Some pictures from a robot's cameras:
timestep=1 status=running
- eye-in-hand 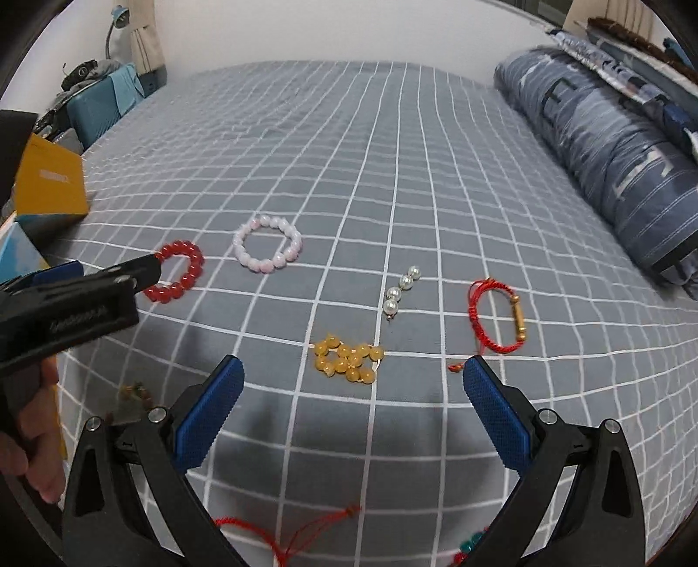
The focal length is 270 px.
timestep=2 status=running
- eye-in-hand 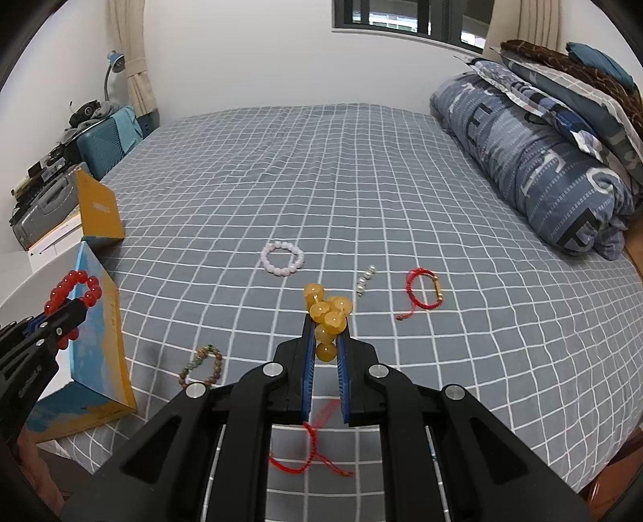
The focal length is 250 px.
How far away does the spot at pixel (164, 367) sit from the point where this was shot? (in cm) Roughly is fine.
24 cm.
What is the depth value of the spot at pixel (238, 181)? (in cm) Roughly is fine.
59 cm.
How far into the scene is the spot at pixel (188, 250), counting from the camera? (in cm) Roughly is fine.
39 cm.
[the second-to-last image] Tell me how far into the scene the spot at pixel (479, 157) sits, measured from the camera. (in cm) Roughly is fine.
43 cm.
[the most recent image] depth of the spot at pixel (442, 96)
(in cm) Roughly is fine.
78 cm.
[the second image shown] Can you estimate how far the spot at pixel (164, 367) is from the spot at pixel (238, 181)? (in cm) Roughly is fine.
49 cm.
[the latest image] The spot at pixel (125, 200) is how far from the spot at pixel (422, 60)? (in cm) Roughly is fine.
126 cm.
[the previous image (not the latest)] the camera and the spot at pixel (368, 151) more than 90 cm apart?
No.
